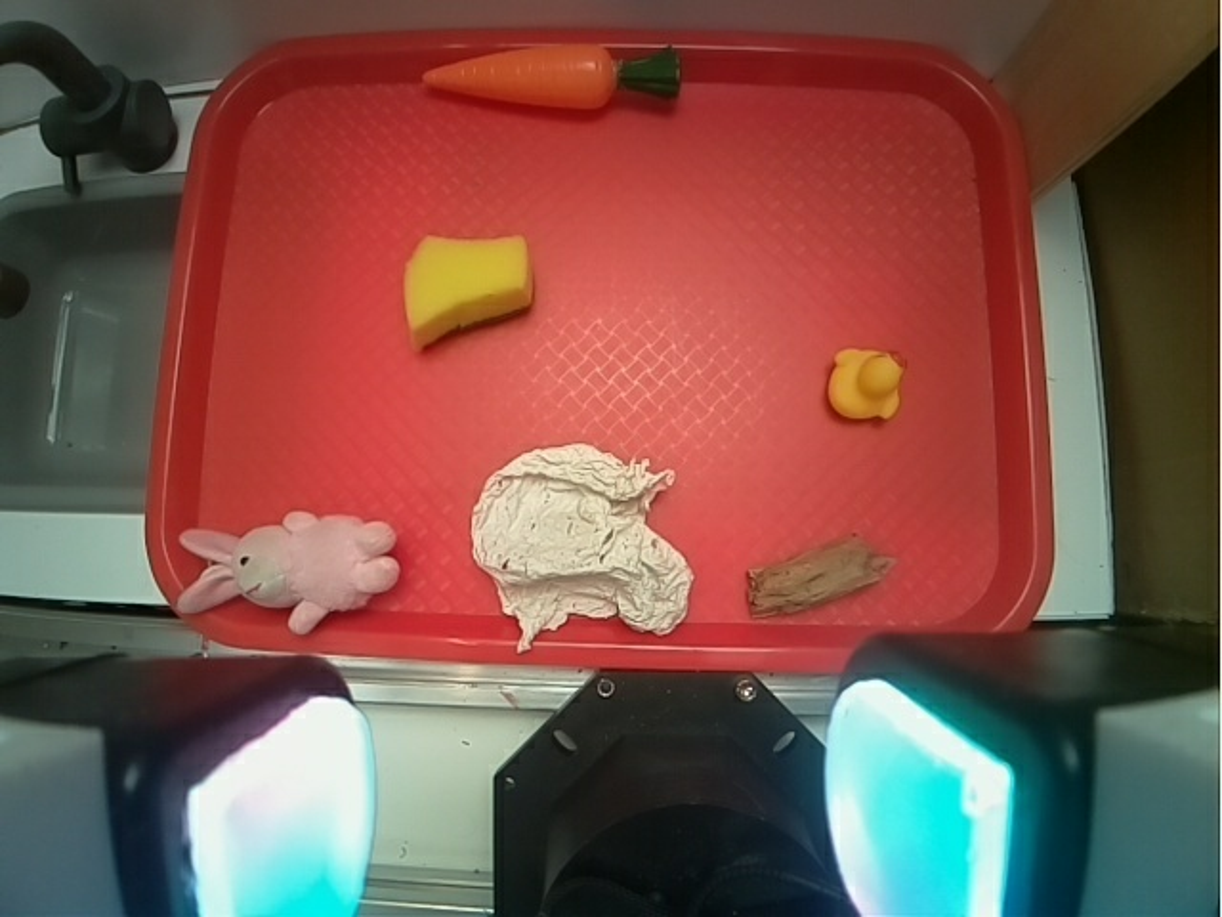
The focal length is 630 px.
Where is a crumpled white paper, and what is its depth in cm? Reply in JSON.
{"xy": [571, 535], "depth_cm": 28.0}
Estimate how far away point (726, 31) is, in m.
0.31
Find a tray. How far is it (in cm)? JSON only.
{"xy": [766, 289], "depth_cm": 30.3}
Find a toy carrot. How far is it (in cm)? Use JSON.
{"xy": [556, 79], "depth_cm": 30.9}
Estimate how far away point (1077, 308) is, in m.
0.30
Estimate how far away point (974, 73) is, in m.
0.30
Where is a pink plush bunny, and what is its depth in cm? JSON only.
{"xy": [298, 562], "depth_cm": 27.8}
